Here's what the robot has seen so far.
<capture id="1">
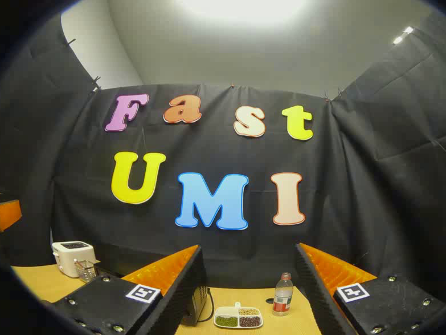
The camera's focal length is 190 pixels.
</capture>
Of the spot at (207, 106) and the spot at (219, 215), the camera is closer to the spot at (219, 215).
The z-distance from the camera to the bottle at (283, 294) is 44 cm.
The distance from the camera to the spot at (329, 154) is 99 cm.
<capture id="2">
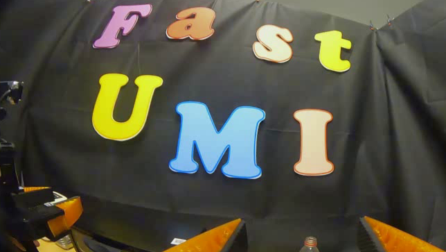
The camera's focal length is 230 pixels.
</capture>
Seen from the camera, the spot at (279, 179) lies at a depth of 85 cm.
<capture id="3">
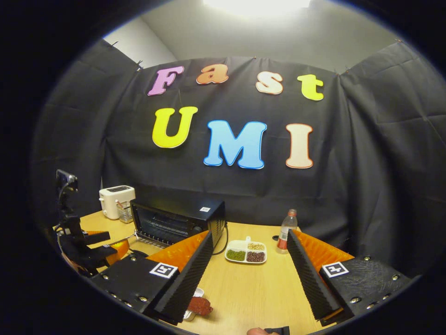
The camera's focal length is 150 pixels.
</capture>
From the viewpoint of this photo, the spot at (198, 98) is 93 cm away.
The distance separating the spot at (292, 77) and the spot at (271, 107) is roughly 37 cm.
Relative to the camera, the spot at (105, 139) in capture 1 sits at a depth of 102 cm.
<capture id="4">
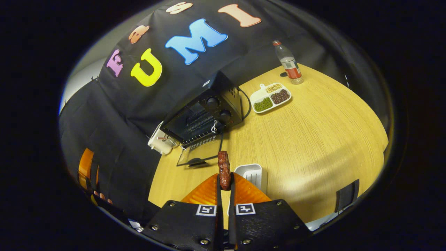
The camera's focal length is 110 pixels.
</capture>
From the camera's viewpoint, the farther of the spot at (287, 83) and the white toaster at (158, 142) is the white toaster at (158, 142).
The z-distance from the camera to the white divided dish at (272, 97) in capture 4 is 39 cm.
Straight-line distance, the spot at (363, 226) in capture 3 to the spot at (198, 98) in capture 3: 136 cm.
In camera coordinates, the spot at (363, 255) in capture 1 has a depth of 57 cm.
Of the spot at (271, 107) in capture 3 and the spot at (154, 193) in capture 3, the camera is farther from the spot at (271, 107) in capture 3.
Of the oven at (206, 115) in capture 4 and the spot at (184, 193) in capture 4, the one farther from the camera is the oven at (206, 115) in capture 4.
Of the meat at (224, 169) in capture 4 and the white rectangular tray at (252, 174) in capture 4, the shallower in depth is the meat.
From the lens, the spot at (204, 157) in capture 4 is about 39 cm away.
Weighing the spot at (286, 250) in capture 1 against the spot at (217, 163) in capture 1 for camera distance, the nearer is the spot at (286, 250) in capture 1.
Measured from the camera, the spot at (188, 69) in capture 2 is 97 cm away.
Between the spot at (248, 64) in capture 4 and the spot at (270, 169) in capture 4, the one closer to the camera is the spot at (270, 169) in capture 4.
